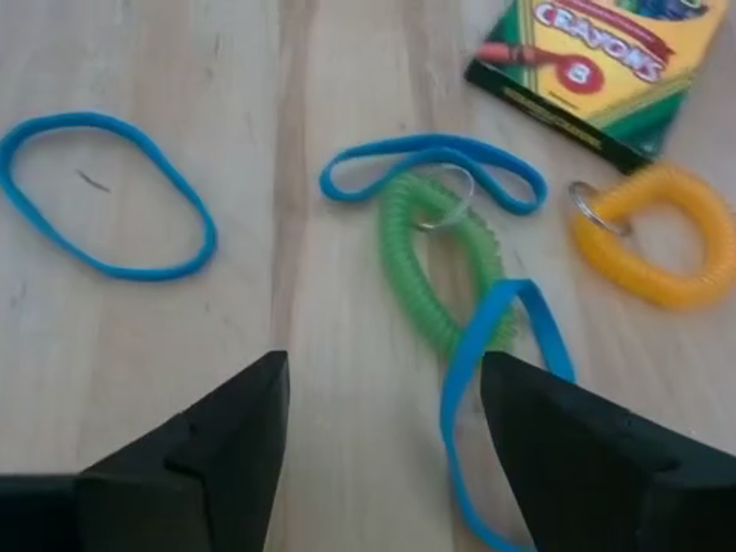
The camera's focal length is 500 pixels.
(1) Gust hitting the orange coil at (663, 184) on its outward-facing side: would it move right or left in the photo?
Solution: left
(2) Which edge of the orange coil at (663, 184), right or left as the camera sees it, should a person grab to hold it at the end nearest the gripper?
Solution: left
